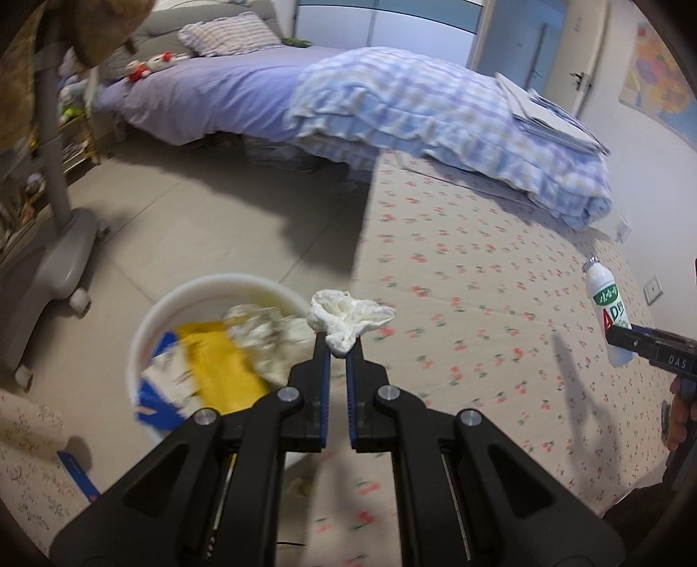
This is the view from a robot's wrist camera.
From the camera's point of view, which is nearer: the crumpled white tissue at (349, 316) or the round white plastic bin at (143, 323)?
=> the crumpled white tissue
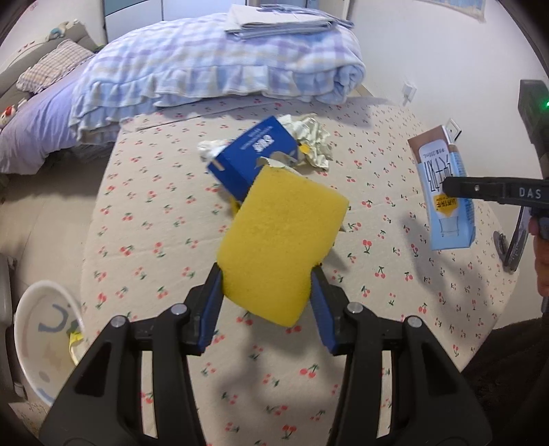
From the camera's point of view, which is nearer: pixel (185, 187) or the yellow sponge at (280, 247)?
=> the yellow sponge at (280, 247)
